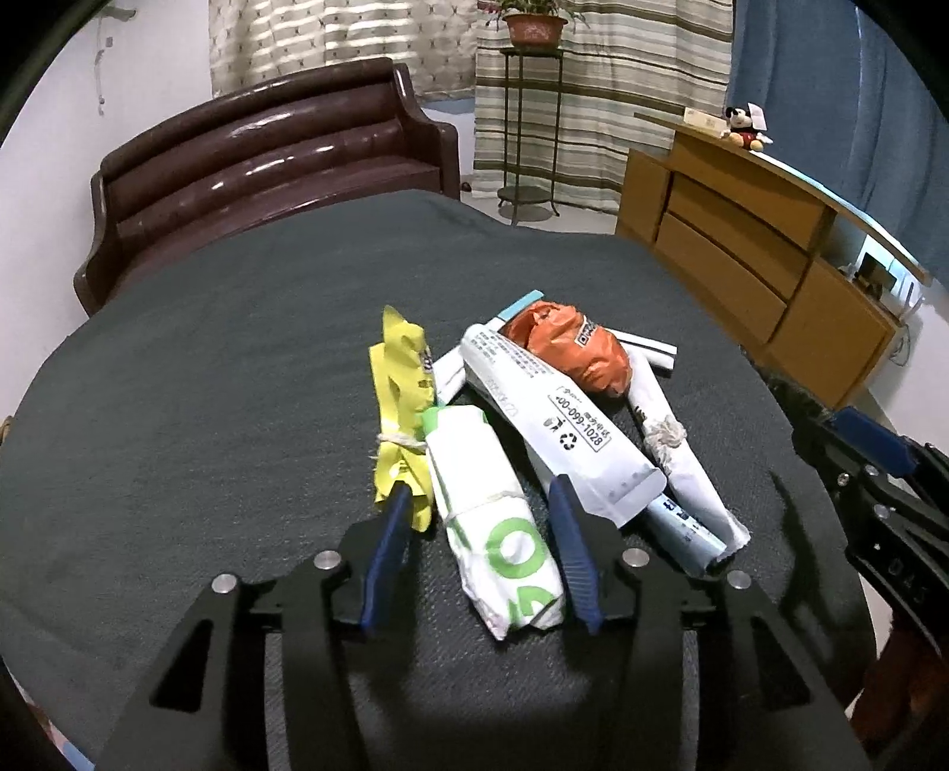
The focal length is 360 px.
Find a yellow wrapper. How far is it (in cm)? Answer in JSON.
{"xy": [400, 362], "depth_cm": 14.2}
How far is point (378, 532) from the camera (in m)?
0.087
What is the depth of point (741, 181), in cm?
76.0
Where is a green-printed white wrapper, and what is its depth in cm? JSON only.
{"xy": [509, 571], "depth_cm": 9.2}
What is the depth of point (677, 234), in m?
1.175
